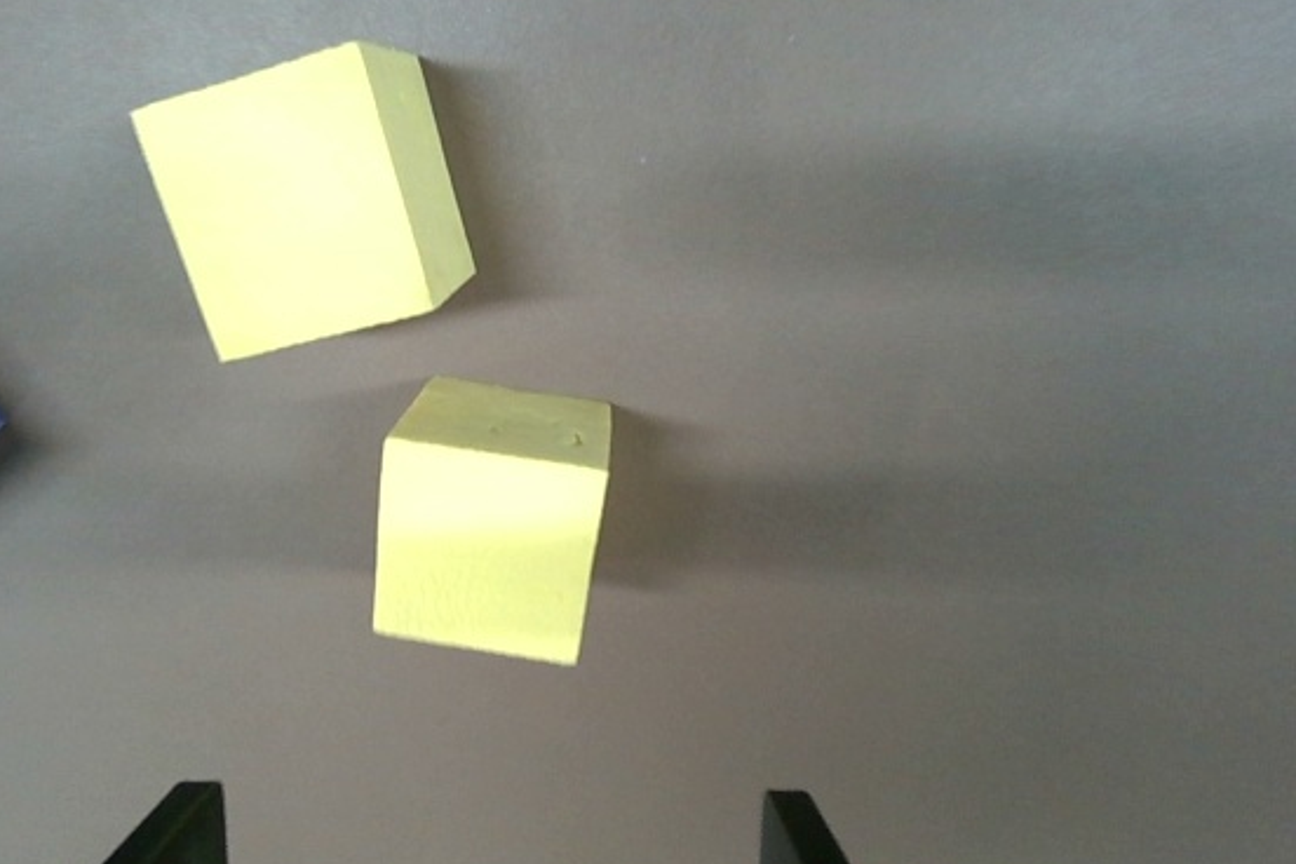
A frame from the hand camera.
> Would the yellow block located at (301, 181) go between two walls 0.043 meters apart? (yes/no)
No
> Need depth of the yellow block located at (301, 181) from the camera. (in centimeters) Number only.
21.8
